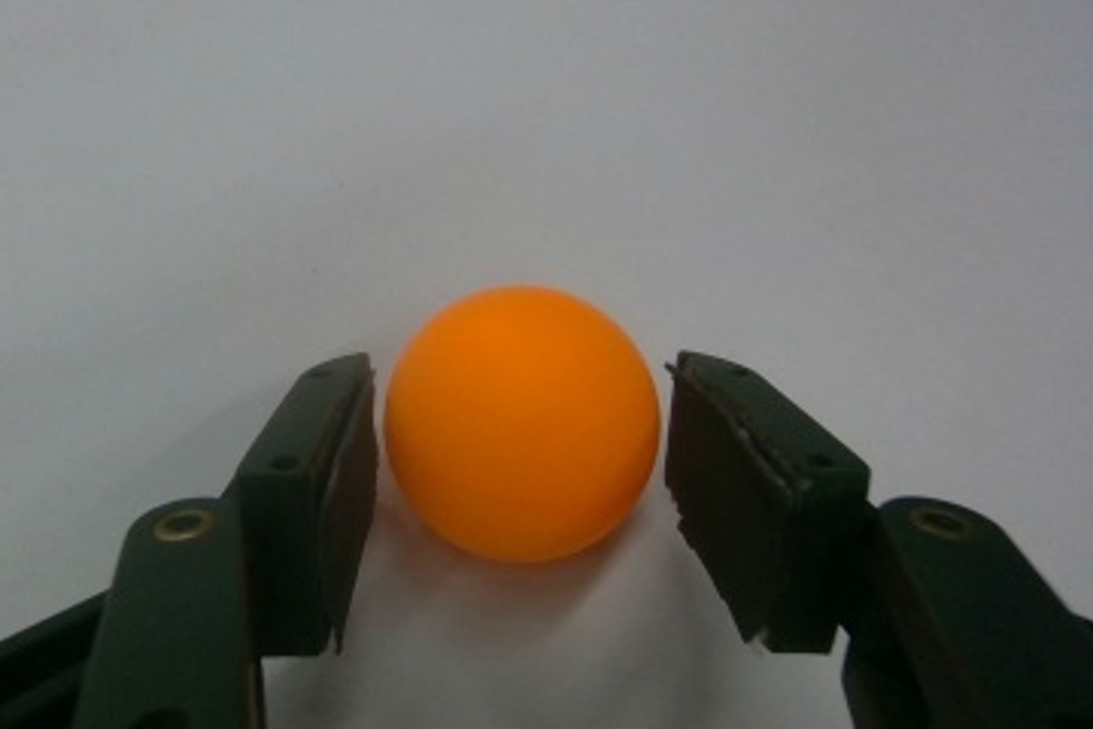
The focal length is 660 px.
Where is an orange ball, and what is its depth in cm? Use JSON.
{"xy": [523, 402], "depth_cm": 7.3}
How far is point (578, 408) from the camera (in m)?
0.074
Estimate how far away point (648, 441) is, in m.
0.080
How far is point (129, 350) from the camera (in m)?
0.119
